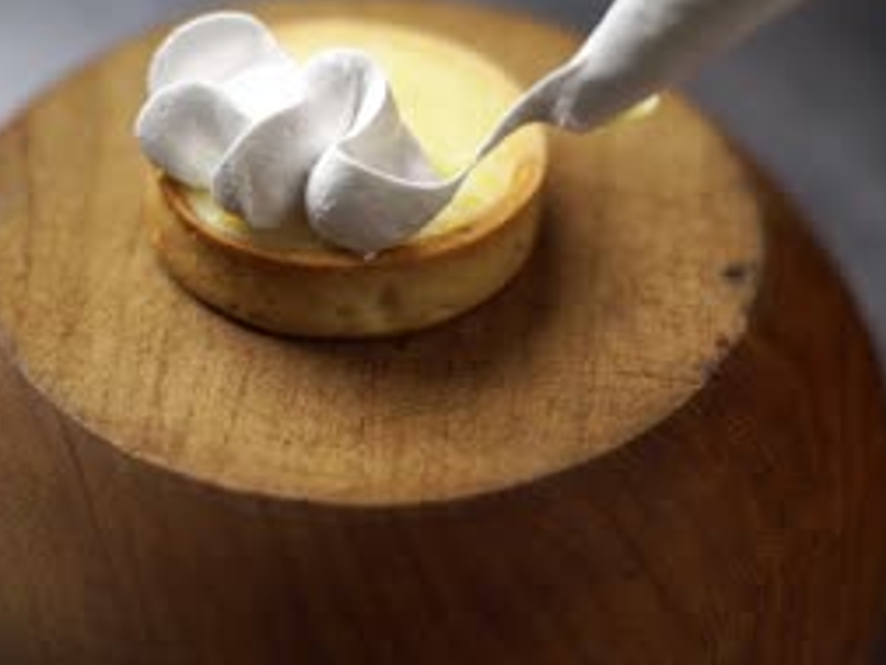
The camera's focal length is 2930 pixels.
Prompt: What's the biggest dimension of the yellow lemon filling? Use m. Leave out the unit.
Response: 0.064

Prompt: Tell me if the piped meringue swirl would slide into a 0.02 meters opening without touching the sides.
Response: No.

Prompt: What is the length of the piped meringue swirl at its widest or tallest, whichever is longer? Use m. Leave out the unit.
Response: 0.056

